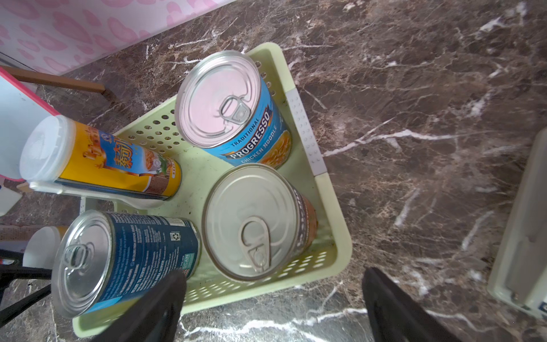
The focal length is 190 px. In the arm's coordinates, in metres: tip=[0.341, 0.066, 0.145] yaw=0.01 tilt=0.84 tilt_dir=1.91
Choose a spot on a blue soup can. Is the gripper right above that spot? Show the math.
Blue soup can: at (120, 251)
Going straight down, the gripper lands at: (297, 266)
Error right in the image ≈ -0.155 m
Error up in the image ≈ 0.008 m
Image right, in the arm's axes = (cos(yaw), sin(yaw)) = (cos(0.01), sin(0.01)) = (1.000, 0.010)
Image up, in the arm's axes = (-sin(yaw), cos(yaw)) = (-0.010, 1.000)
Move = error right × image right + error up × image up = -0.155 × (1.000, 0.010) + 0.008 × (-0.010, 1.000) = (-0.155, 0.006) m
Target = tip + move = (0.341, 0.066) + (-0.155, 0.006) = (0.186, 0.072) m
Length of the move = √((-0.155)² + 0.006²) = 0.155 m
Lined up (within 0.02 m)? 0.155 ≥ 0.02, so no
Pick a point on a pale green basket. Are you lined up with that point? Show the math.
Pale green basket: at (225, 293)
Going straight down, the gripper lands at: (297, 266)
Error right in the image ≈ -0.061 m
Error up in the image ≈ -0.022 m
Image right, in the arm's axes = (cos(yaw), sin(yaw)) = (cos(0.01), sin(0.01)) = (1.000, 0.010)
Image up, in the arm's axes = (-sin(yaw), cos(yaw)) = (-0.010, 1.000)
Move = error right × image right + error up × image up = -0.061 × (1.000, 0.010) + (-0.022) × (-0.010, 1.000) = (-0.061, -0.023) m
Target = tip + move = (0.341, 0.066) + (-0.061, -0.023) = (0.280, 0.043) m
Length of the move = √((-0.061)² + (-0.023)²) = 0.065 m
Lined up (within 0.02 m)? 0.065 ≥ 0.02, so no
